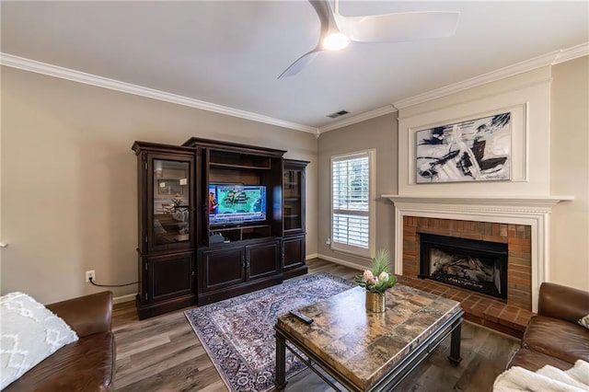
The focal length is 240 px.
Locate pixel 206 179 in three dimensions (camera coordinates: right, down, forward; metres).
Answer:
(-1.08, -0.20, 2.98)

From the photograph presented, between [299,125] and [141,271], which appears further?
[299,125]

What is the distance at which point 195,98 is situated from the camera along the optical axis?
3400mm

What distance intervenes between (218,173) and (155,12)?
208cm

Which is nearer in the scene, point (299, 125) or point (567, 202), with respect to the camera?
point (567, 202)

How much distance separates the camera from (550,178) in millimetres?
2426

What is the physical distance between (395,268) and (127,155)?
155 inches

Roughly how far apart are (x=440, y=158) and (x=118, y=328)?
411cm

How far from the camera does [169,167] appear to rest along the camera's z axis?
2816 millimetres

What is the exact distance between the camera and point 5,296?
4.64ft

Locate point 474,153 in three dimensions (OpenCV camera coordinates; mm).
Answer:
(2118, -504, 2861)

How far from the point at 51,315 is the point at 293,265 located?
2887 millimetres

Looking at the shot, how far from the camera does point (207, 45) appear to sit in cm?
221

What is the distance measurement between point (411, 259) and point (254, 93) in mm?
3153

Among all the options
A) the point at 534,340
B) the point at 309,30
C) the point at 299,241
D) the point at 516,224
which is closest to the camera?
the point at 534,340

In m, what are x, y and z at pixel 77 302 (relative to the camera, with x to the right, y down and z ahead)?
(-1.43, 0.70, 1.61)

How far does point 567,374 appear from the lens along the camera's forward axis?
1.12m

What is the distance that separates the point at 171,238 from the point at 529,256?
387cm

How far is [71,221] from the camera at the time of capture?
2678 mm

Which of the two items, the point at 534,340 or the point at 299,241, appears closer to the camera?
the point at 534,340

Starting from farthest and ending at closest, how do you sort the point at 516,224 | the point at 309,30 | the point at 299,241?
1. the point at 299,241
2. the point at 516,224
3. the point at 309,30

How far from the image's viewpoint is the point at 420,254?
11.2 feet

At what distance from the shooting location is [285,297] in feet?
10.1
